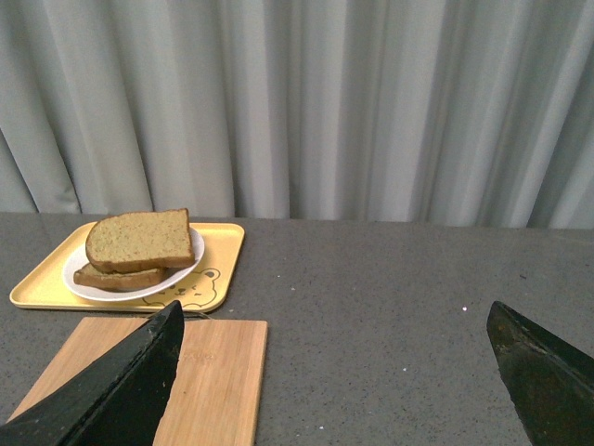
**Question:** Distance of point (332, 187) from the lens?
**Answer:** 70.1cm

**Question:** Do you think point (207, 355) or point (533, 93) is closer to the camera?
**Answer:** Point (207, 355)

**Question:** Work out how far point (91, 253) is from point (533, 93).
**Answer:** 73.4cm

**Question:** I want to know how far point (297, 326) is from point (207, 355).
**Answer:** 11.9cm

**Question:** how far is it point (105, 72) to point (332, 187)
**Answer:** 43.0cm

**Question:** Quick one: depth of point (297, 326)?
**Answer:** 47.7cm

